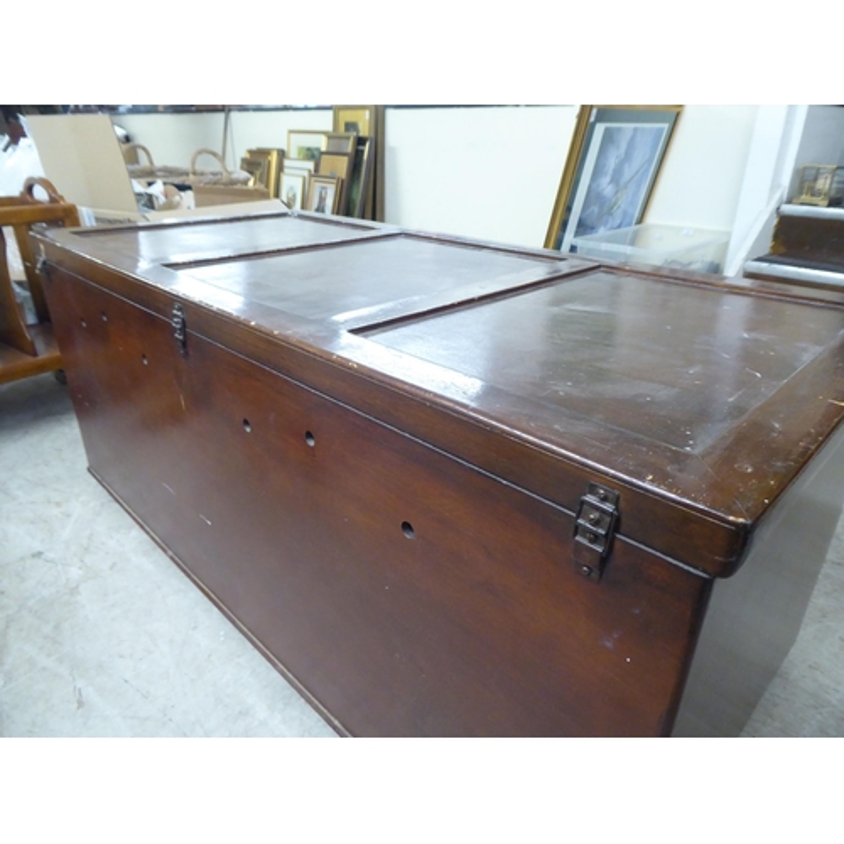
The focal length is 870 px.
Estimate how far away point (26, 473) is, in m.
3.135
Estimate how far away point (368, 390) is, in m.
1.847
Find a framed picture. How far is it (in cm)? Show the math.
Location: (610, 169)
Opposite edges: (557, 248), (652, 107)
Apparent size = √((652 - 557)² + (248 - 107)²) = 170 px
Real size ≈ 70.0 cm
Depth = focal length × real size / apparent size = 870 × 70.0 / 170 = 358.2 cm
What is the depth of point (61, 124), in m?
3.858
